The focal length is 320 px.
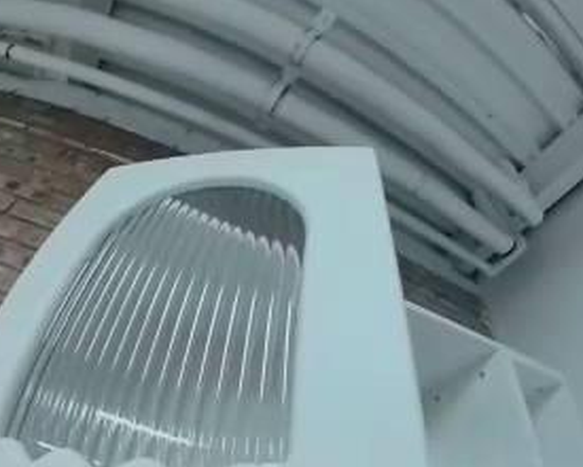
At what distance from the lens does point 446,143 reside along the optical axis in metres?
0.89

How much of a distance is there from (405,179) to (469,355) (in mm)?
610

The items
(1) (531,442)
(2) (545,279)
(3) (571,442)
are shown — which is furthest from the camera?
(2) (545,279)

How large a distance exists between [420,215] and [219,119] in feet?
2.39

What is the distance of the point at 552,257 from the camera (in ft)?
3.49

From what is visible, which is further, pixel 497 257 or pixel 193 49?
pixel 497 257

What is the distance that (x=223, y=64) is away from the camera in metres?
0.88

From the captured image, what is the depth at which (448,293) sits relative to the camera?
118.5cm

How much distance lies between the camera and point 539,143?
121.0cm

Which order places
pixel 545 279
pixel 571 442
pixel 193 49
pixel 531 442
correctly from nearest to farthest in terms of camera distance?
pixel 531 442 → pixel 571 442 → pixel 193 49 → pixel 545 279

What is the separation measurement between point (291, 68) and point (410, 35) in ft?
1.73

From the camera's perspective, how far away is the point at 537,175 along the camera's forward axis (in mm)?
1180

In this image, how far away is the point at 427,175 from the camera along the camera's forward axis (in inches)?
39.01

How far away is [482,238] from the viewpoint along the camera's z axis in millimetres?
1053

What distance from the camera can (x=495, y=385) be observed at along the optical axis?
0.47 meters

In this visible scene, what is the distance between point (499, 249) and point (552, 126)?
658 millimetres

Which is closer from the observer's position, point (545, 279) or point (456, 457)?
point (456, 457)

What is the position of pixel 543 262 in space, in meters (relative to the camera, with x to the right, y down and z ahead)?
(1.041, 0.062, 1.093)

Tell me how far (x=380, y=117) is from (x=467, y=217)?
0.44 meters

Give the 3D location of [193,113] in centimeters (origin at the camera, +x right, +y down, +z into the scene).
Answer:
(-28.2, -34.8, 96.2)

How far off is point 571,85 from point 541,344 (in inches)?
43.47

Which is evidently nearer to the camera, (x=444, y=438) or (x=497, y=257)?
(x=444, y=438)

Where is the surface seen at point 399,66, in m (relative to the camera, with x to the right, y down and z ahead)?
(0.372, -0.646, 1.169)
